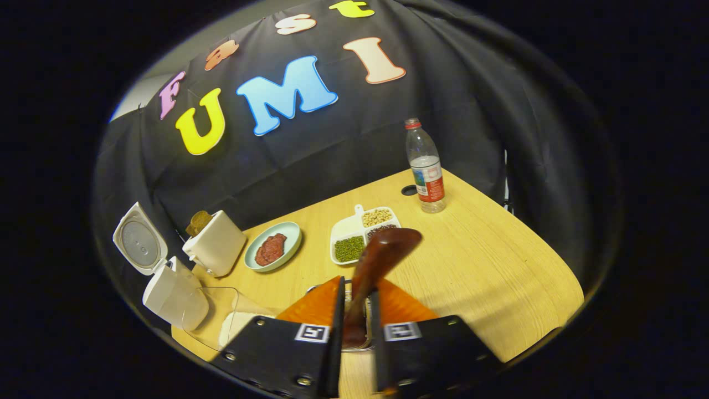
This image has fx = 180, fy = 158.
I'd like the distance from the camera to the white toaster at pixel (217, 249).
A) 0.98 m B) 0.64 m C) 0.42 m D) 0.28 m
Answer:
C) 0.42 m
Farther one, the wooden spoon at pixel (376, 266) or the wooden table at pixel (487, 260)?
A) the wooden table B) the wooden spoon
Answer:
A) the wooden table
How far into the scene is pixel (342, 298), counting from the camera?
A) 0.03 m B) 0.06 m C) 0.02 m D) 0.10 m
Answer:
D) 0.10 m
Is the pale green plate at pixel (274, 254) more distant from the camera than 0.18 m?
A) No B) Yes
Answer:
B) Yes
please estimate depth for pixel (318, 301)
A) 0.17 m B) 0.10 m C) 0.06 m D) 0.03 m
Answer:
B) 0.10 m
